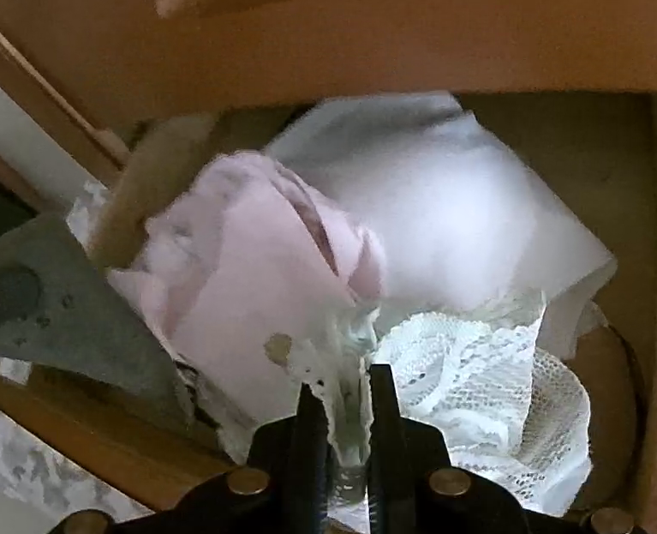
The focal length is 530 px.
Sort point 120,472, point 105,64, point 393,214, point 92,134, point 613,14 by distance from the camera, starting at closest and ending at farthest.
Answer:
1. point 613,14
2. point 120,472
3. point 393,214
4. point 105,64
5. point 92,134

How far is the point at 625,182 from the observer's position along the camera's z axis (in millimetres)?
267

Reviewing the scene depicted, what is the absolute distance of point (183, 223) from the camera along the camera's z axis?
26.4cm

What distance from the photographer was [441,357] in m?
0.131

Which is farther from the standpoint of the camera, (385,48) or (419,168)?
(419,168)

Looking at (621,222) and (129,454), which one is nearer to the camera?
(129,454)

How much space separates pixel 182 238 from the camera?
0.261 m

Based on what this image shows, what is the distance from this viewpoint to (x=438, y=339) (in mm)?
131

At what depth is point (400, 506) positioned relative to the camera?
7.2 cm

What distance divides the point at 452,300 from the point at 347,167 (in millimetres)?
88

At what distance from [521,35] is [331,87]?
0.095m

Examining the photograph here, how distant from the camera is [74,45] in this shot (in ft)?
0.867

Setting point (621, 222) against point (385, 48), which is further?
point (621, 222)

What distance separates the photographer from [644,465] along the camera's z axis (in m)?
0.165

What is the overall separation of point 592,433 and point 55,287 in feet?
0.794

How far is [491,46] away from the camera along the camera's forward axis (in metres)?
0.187

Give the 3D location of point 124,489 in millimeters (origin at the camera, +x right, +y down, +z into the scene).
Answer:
(-86, 95, 196)

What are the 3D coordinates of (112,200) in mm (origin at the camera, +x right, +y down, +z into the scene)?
(-156, -47, 355)

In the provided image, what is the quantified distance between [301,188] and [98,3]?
144 millimetres

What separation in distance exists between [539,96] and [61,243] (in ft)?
0.976

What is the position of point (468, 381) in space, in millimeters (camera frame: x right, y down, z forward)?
(36, 30, 132)

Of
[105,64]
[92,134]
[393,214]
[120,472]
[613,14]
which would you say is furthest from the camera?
[92,134]

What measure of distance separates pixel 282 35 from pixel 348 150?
85 millimetres
